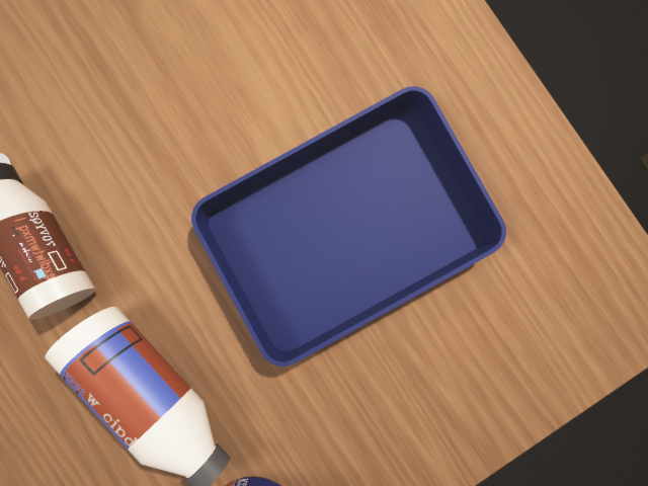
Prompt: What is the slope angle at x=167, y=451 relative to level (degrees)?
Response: 27°

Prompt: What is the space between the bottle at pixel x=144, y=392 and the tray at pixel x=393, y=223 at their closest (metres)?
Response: 0.058 m

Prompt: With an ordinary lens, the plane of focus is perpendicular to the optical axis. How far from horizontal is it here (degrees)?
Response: 2°

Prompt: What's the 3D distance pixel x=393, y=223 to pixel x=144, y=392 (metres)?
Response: 0.213 m

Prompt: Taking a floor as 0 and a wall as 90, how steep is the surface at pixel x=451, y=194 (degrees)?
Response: 0°

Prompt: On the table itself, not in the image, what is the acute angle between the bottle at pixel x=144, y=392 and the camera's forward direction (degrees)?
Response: 43°

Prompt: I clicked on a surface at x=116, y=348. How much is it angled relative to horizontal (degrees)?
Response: 48°

